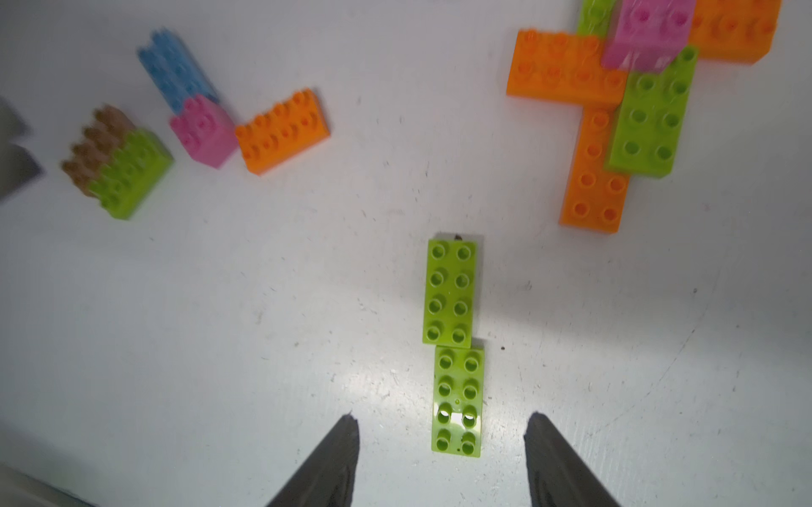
Looking at the picture, what's the actual width of the lime brick located at column 458, row 363? Give it in meters. Format: JSON
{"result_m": 0.030}

How wide does the pink brick located at column 201, row 125 measure? Give it in meters. Format: JSON
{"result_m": 0.045}

Which sits closer to the camera, the lime brick located at column 458, row 363 or the blue brick located at column 167, row 62, in this frame? Format: JSON
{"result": "lime brick"}

